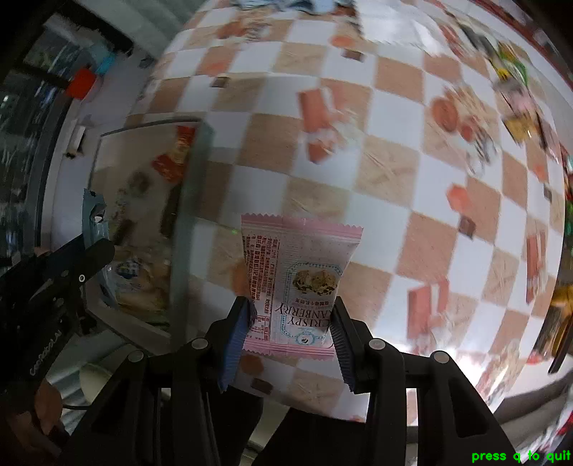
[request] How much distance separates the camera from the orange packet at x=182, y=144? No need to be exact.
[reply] I'd say 22 centimetres.
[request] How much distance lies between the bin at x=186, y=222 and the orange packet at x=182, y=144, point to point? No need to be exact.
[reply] roughly 9 centimetres
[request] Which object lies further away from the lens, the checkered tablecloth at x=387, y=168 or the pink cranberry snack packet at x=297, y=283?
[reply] My answer is the checkered tablecloth.
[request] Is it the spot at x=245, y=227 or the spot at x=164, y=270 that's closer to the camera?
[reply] It looks like the spot at x=245, y=227 is nearer.
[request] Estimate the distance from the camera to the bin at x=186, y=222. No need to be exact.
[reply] Around 23 centimetres.
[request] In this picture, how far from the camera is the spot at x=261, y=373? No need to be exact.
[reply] It's roughly 25 centimetres from the lens.
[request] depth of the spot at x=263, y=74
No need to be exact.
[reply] Approximately 23 centimetres.
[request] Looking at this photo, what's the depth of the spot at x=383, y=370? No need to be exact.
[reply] Around 6 centimetres.
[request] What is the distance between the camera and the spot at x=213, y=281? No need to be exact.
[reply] Its depth is about 25 centimetres.
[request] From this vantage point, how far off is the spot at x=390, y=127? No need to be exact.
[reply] Approximately 21 centimetres.
